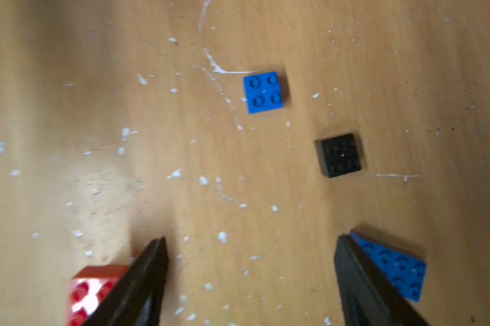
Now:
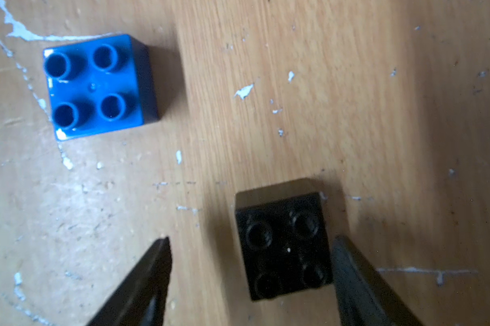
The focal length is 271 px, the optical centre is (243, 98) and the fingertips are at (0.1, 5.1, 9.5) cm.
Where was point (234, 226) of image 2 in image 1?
[313, 155]
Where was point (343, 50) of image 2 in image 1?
[357, 77]
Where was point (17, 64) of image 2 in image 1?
[217, 83]
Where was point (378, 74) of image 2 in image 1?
[373, 88]
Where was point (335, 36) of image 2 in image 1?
[354, 71]
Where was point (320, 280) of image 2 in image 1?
[355, 168]
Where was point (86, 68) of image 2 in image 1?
[260, 84]
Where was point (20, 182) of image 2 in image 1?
[218, 135]
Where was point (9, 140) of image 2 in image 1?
[213, 117]
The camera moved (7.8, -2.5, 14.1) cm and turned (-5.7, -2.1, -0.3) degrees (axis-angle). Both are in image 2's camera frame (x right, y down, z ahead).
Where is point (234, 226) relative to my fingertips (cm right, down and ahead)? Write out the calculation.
Match in image 1: (313, 155)
Lens distortion: small
Without the rotation = (313, 155) rotated by (5.7, 2.1, 0.3) degrees = (322, 128)
Disparity in y = 128 − 226 = -98 px
Pixels from centre = 128 − 98 = 30 px
Depth = (focal length × move down − pixels from centre × move ahead) / disparity = (271 × (-2.5) − 30 × 14.1) / (-98) = (-677.5 − 423) / (-98) = -1100.5 / (-98) = 11.2 cm
Right of the camera ≈ -0.4 cm
Down from the camera ≈ 5.0 cm
Offset = (right, down, depth) − fingertips = (-0.4, 5.0, 11.2) − (0.1, 5.1, 9.5) = (-0.5, -0.1, 1.7) cm
Would the fingertips close on that exact spot? no
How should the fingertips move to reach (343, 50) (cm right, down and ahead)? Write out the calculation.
Match in image 1: (357, 77)
Lens distortion: small, but non-square pixels can throw off triangulation
Depth ≈ 11.6 cm
Right of the camera ≈ 4.3 cm
Down from the camera ≈ -1.9 cm
Offset = (right, down, depth) − fingertips = (4.3, -1.9, 11.6) − (0.1, 5.1, 9.5) = (4.2, -7.0, 2.1) cm
Would the fingertips close on that exact spot? no
